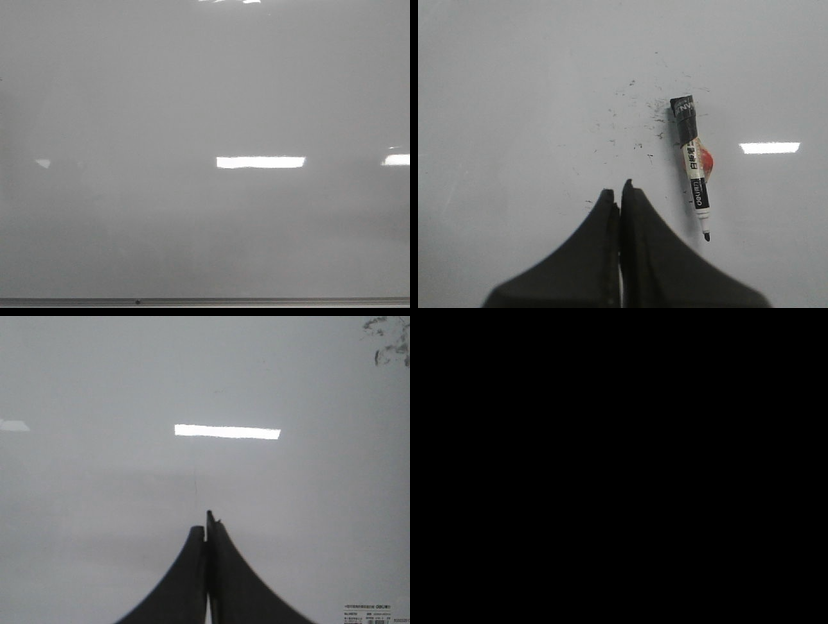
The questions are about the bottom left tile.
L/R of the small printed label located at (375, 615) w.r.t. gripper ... right
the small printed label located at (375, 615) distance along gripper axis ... 5.4 in
